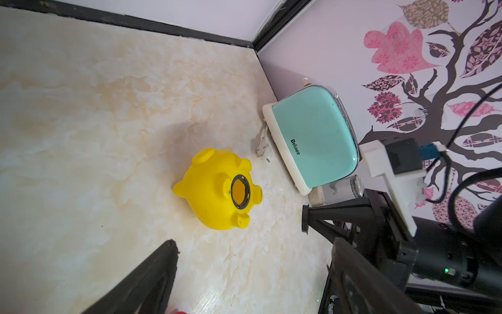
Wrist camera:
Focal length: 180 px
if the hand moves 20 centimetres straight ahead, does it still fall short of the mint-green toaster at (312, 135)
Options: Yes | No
Yes
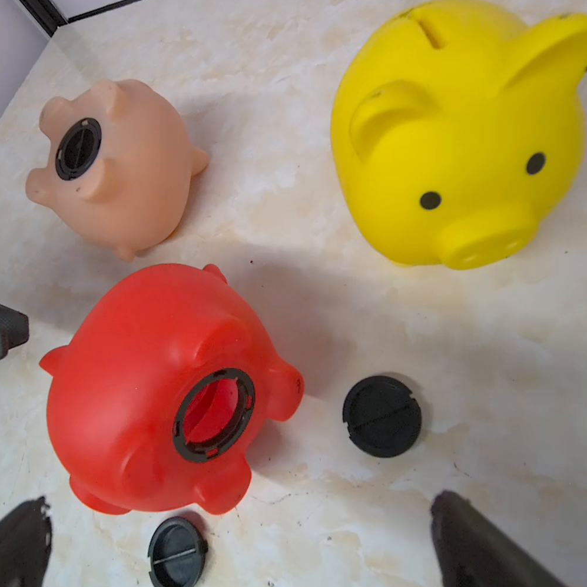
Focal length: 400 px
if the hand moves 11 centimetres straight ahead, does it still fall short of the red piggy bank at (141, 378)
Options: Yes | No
No
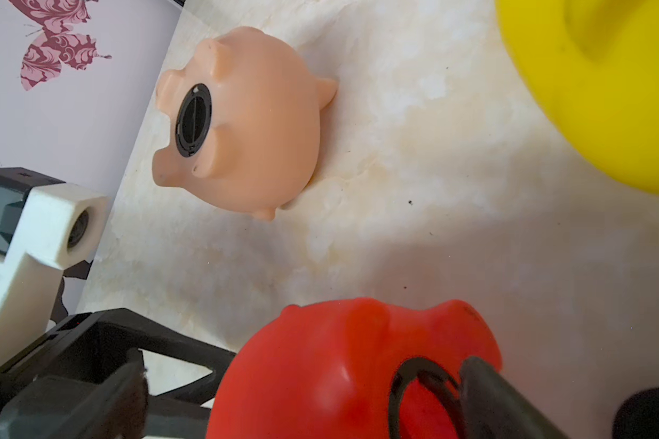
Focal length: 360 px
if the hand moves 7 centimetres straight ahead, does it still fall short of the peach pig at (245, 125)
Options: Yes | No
Yes
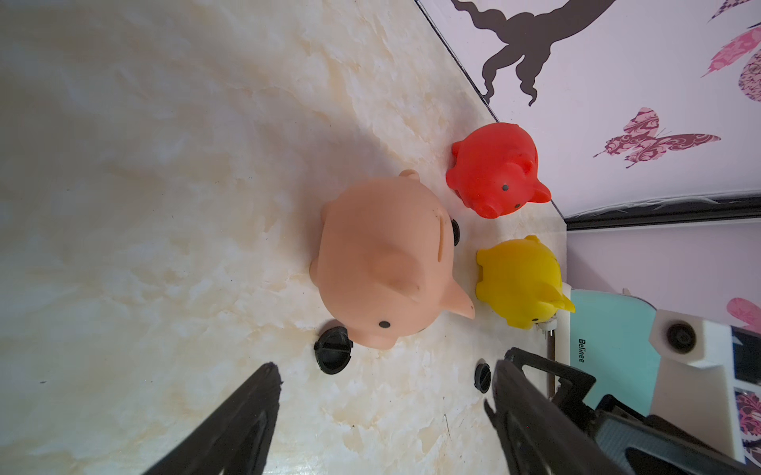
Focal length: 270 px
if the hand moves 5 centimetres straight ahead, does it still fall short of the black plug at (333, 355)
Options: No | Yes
Yes
